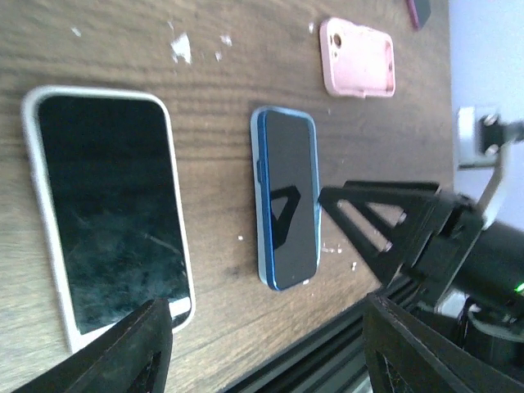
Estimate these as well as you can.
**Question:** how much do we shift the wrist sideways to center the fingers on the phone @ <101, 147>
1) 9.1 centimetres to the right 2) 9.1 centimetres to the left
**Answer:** 2

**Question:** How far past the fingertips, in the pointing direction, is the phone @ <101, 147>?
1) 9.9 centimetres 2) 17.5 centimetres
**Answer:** 1

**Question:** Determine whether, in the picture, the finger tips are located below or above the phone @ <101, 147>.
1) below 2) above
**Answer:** 1

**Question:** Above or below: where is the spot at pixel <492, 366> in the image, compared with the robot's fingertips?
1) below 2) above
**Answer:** 1

